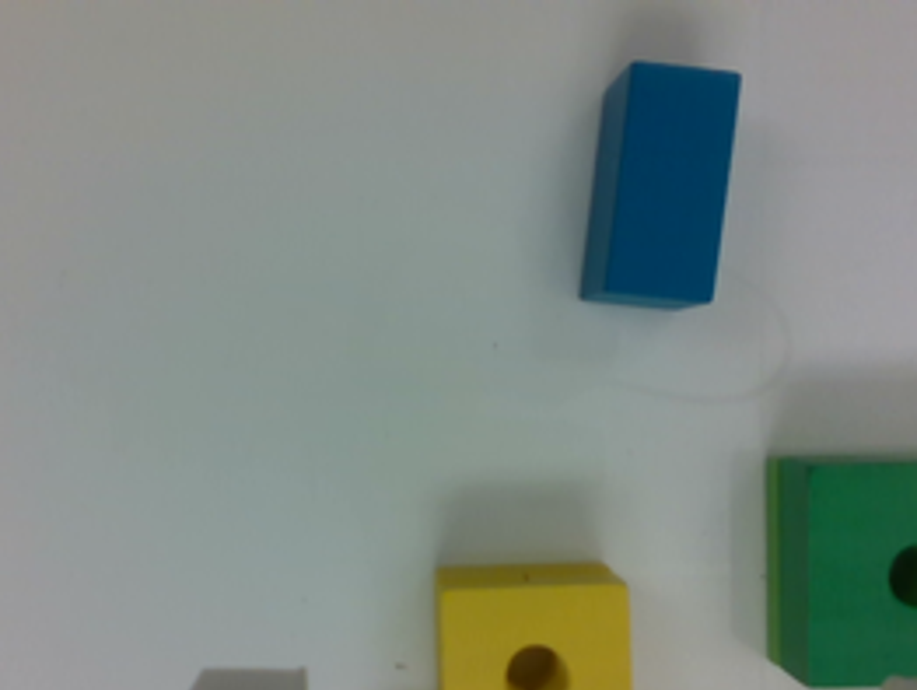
Input: Nudging the blue block at (666, 138) so it sits further from the image's vertical centre line means moving it which way, left or right?
Output: right
Input: For the slowest grab of the blue block at (666, 138), should the gripper parked at the left or right edge of the picture be used?
Output: left
Input: Viewing this photo on a small screen that starts at the top and scrolls down, which of the blue block at (666, 138) or the yellow block at (533, 639) comes into view last?
Output: the yellow block
